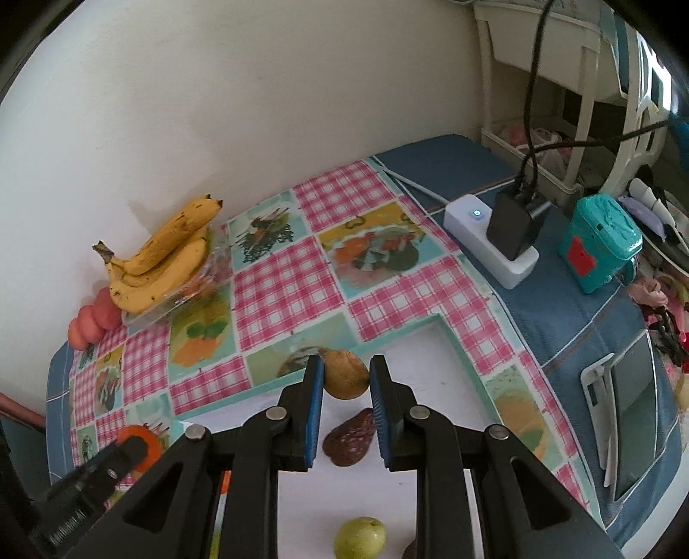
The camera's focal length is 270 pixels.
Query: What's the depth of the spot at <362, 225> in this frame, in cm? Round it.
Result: Somewhere near 32 centimetres.
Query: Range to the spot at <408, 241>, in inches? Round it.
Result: Estimated at 11 inches.
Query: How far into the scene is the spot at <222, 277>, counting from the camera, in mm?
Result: It's roughly 319 millimetres from the lens.
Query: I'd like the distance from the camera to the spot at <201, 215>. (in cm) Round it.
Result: The depth is 28 centimetres.
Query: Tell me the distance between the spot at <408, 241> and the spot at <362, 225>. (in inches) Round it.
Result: approx 3 inches
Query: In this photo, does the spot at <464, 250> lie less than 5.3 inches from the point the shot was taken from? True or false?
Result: false
